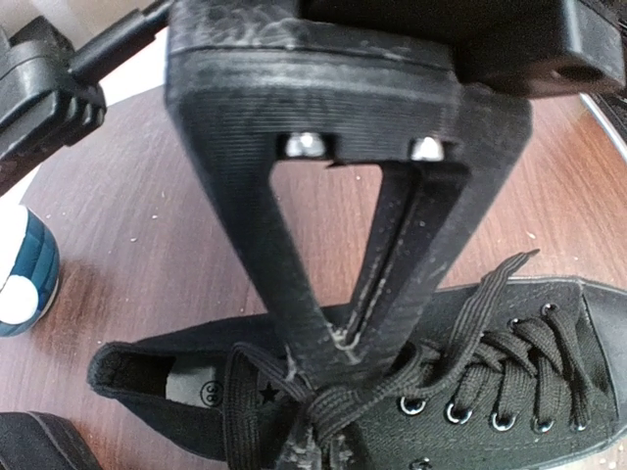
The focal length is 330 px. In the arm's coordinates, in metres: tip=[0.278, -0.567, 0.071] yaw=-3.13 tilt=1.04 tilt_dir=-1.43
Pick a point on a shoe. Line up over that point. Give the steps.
Shoe: at (507, 379)
Where the gripper would land: (351, 424)
Error right in the image ≈ 0.063 m
Error up in the image ≈ 0.007 m
Image right, in the arm's axes = (cos(yaw), sin(yaw)) = (cos(-3.13), sin(-3.13)) = (-1.000, -0.012)
Image up, in the arm's axes = (-sin(yaw), cos(yaw)) = (0.012, -1.000)
Move = error right * image right + error up * image up = 0.063 * (-1.000, -0.012) + 0.007 * (0.012, -1.000) = (-0.063, -0.008) m
Target = tip + move = (0.278, -0.567) + (-0.063, -0.008) = (0.215, -0.575) m
Length of the move = sqrt((-0.063)^2 + (-0.008)^2) = 0.064 m
Already lined up (within 0.02 m)? 0.064 >= 0.02, so no
